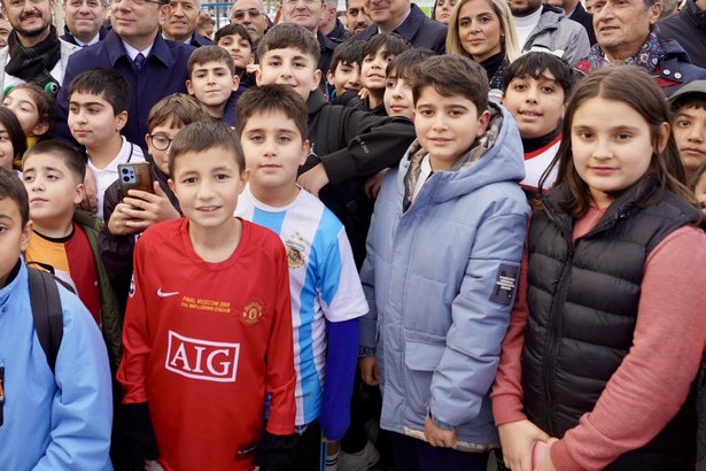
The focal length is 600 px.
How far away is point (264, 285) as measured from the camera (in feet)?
7.26

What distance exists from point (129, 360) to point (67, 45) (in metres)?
3.59

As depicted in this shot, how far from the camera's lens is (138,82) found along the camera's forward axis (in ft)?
12.0

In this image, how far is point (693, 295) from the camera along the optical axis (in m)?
1.91

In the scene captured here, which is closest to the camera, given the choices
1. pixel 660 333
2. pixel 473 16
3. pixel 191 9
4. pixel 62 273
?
pixel 660 333

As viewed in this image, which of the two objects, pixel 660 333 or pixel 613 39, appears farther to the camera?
pixel 613 39

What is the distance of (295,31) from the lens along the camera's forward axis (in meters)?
3.15

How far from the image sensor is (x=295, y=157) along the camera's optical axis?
2.49 m

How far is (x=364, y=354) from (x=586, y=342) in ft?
3.65

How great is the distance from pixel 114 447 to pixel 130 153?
1.49 metres

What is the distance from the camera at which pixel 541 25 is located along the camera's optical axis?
491 centimetres

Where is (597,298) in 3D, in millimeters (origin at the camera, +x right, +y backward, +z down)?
(735, -1999, 177)

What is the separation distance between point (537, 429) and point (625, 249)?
0.69 metres

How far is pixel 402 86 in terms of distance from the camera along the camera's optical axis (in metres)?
3.00

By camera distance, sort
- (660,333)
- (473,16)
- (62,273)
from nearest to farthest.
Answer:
1. (660,333)
2. (62,273)
3. (473,16)

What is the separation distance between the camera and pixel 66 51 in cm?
452

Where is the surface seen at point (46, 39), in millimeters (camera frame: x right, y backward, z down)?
(-2385, -4211, -1517)

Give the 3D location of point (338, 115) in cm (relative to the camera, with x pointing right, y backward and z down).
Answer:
(-9, -312, -65)

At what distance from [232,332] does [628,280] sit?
4.27ft

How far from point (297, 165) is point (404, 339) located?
829 millimetres

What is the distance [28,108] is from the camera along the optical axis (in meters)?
3.20

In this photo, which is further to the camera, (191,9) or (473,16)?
(191,9)

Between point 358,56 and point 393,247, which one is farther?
point 358,56
